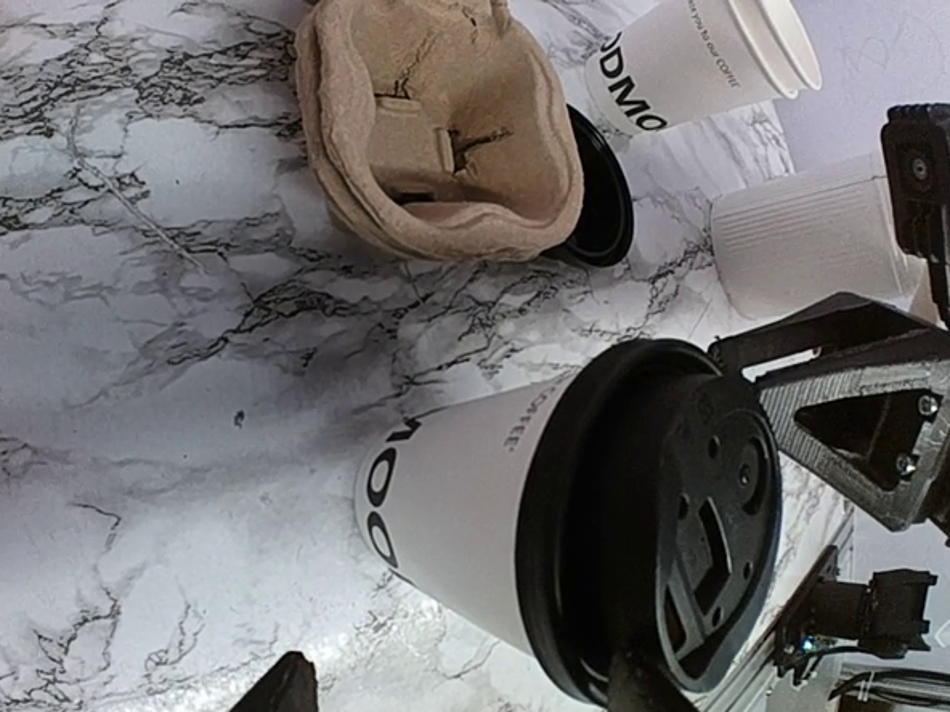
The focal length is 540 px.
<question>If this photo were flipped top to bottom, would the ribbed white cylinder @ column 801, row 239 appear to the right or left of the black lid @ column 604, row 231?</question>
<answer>right</answer>
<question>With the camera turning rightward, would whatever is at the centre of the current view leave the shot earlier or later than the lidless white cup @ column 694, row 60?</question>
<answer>earlier</answer>
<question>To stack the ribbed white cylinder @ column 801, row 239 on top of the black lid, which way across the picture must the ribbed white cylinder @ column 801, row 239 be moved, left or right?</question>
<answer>left</answer>
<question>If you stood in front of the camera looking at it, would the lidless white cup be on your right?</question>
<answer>no</answer>
